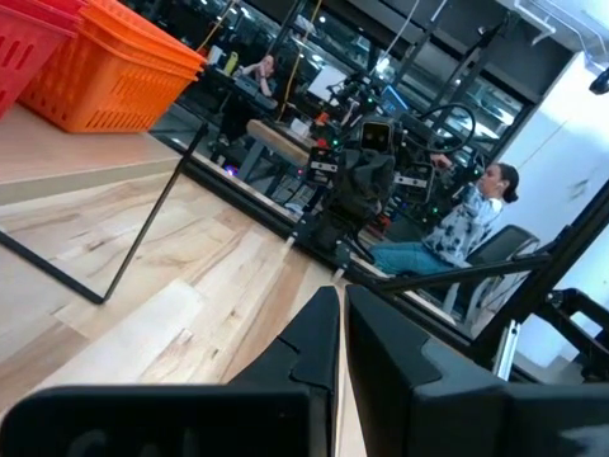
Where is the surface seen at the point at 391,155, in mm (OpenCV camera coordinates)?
(119, -100, 568)

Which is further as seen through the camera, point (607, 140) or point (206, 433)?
point (607, 140)

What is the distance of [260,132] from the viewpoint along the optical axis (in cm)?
204.7

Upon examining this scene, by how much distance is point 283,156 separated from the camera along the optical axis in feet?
6.775

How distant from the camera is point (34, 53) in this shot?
17.8 cm

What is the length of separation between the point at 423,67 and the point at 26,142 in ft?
15.455

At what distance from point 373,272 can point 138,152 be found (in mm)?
612

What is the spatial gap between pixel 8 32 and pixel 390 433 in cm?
19.5

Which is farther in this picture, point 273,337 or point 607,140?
point 607,140

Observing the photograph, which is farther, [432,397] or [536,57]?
[536,57]

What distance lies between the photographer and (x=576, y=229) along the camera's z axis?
2.323 ft

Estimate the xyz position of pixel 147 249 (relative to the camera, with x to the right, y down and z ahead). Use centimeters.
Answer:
(-18.0, 2.4, 47.0)

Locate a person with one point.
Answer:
(466, 218)

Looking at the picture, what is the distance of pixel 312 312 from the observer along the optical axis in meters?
0.087

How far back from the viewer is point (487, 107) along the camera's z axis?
15.031 feet

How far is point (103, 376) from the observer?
0.292 meters

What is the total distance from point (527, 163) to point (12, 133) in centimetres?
512.7

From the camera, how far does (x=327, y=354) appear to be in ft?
0.222
